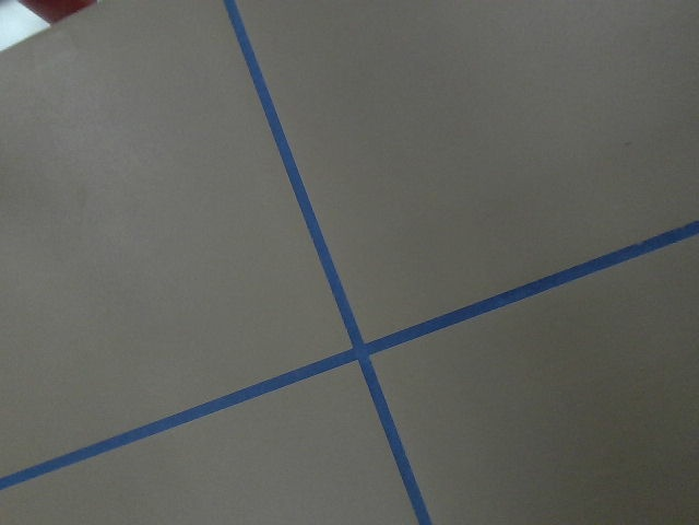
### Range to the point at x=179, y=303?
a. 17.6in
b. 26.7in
a. 17.6in

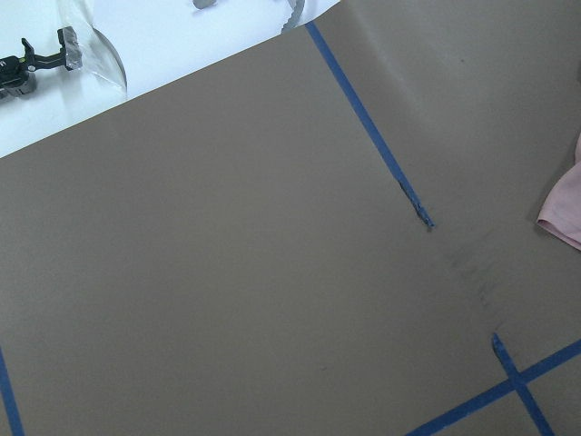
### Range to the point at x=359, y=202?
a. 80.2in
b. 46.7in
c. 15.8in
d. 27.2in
c. 15.8in

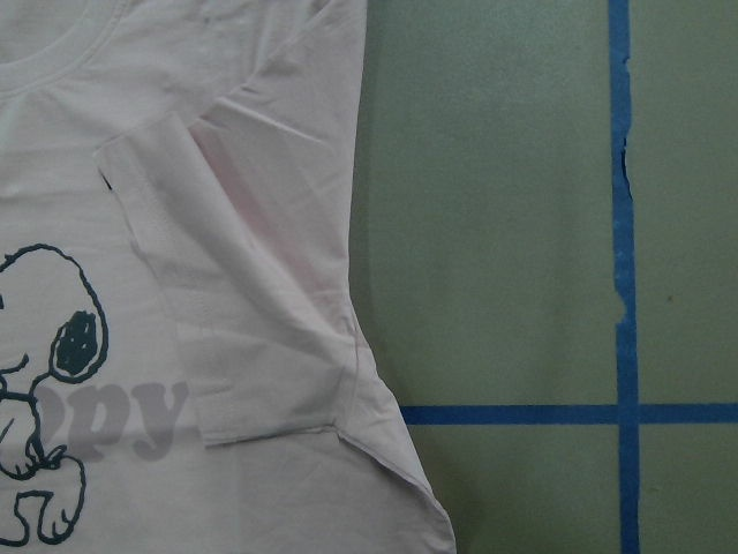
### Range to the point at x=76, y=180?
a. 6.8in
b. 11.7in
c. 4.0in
b. 11.7in

